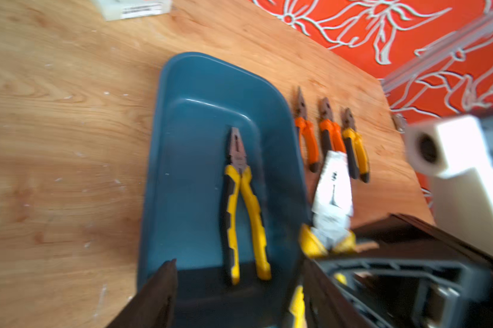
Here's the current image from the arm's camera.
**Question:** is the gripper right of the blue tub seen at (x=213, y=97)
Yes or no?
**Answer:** yes

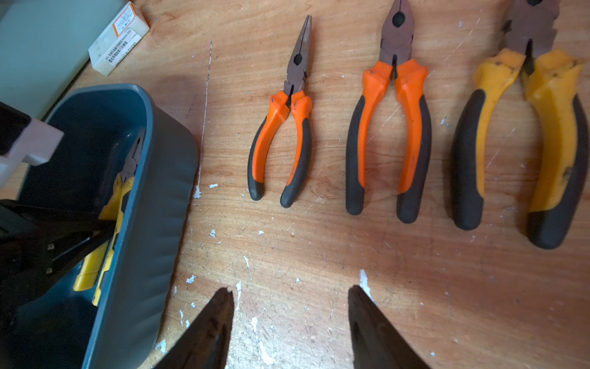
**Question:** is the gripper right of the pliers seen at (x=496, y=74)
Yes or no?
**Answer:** no

